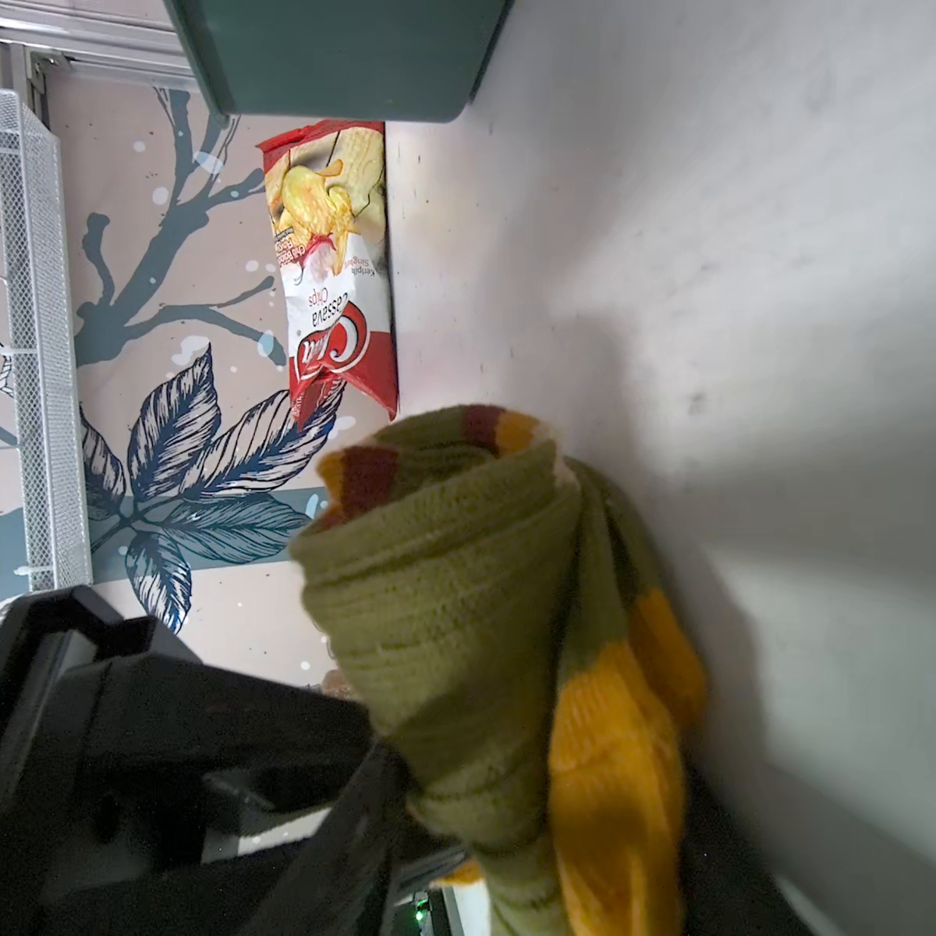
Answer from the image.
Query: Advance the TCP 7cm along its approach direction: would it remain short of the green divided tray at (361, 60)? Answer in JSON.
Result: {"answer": true}
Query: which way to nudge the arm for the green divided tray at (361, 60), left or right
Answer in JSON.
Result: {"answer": "left"}
